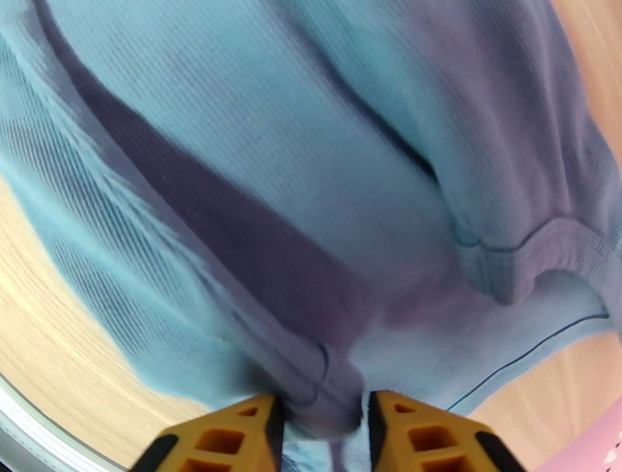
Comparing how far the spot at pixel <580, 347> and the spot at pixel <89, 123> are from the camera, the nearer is the spot at pixel <89, 123>.
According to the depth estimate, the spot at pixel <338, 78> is 0.075 m from the camera.
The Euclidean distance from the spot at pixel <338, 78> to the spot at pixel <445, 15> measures 0.033 m.
